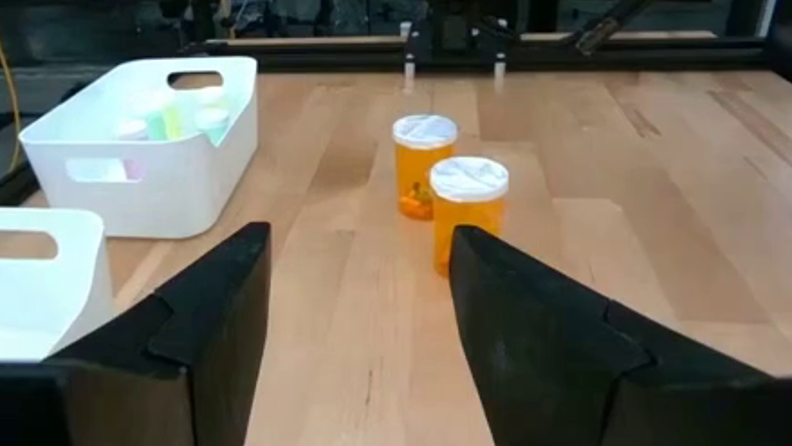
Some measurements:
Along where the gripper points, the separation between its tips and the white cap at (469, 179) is 8.9 in.
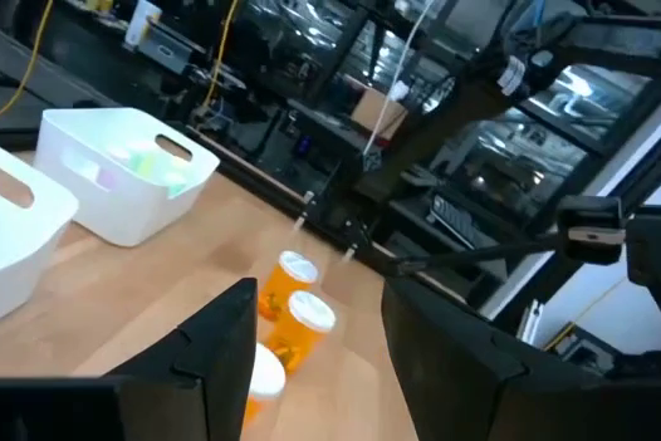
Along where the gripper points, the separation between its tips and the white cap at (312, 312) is 8.8 in.
